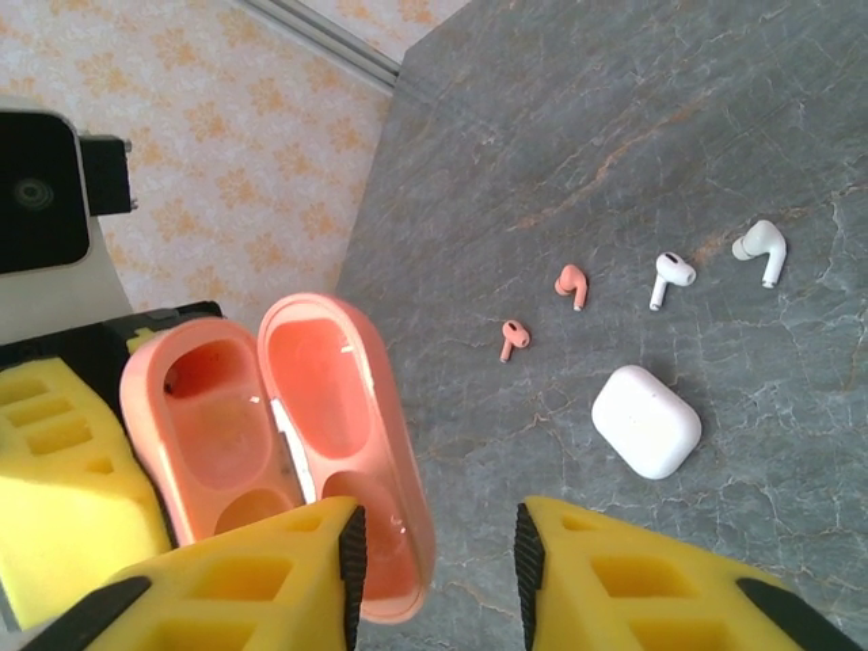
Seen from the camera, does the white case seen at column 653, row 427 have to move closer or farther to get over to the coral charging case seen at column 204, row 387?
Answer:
closer
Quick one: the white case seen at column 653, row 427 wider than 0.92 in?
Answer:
yes
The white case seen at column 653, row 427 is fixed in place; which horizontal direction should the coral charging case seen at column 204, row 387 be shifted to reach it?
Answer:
right
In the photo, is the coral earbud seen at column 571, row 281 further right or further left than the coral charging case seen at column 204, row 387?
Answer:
right
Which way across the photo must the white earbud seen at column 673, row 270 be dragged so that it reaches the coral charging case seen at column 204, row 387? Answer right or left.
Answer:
left
